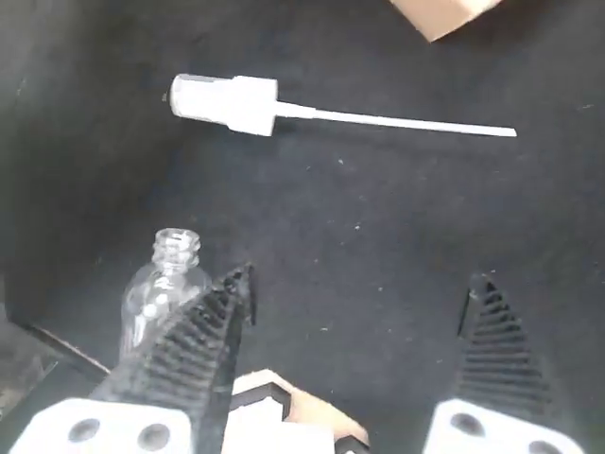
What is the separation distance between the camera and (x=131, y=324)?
0.19 meters

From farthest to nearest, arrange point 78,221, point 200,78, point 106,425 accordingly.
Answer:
point 78,221 > point 200,78 > point 106,425

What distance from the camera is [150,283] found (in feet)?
0.61

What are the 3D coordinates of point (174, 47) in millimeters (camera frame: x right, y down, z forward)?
(-52, -74, 183)

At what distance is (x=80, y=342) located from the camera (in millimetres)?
221

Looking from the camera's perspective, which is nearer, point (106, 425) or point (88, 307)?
point (106, 425)

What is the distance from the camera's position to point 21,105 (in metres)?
0.19

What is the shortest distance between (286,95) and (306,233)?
2.47 inches

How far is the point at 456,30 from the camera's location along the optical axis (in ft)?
0.58

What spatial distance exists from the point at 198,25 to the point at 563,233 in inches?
7.29

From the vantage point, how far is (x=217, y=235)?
0.666 ft

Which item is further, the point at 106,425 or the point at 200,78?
the point at 200,78

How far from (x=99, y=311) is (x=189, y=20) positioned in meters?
0.14

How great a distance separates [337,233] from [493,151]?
7.7cm

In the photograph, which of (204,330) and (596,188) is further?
(596,188)

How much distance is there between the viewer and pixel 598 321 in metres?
0.20

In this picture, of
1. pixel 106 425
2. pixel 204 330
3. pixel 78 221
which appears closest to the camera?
pixel 106 425

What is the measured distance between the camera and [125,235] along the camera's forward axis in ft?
0.67

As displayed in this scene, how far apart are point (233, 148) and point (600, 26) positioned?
0.527ft

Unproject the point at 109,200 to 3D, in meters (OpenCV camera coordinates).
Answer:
(-0.088, -0.010, 0.201)

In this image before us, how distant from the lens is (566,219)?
19.4 centimetres

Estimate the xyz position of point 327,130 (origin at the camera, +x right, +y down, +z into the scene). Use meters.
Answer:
(0.013, -0.041, 0.189)
